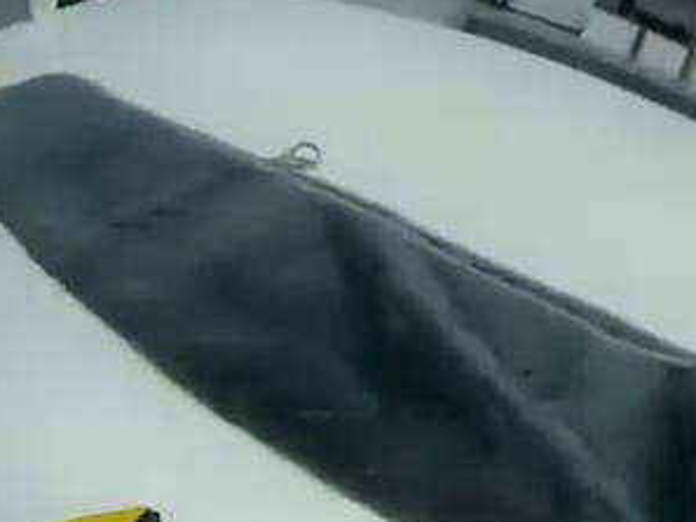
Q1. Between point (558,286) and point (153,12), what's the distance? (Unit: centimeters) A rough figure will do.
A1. approximately 85 cm

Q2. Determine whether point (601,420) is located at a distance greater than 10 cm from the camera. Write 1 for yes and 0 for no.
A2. 1

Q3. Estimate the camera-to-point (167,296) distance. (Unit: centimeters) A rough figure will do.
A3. approximately 24 cm

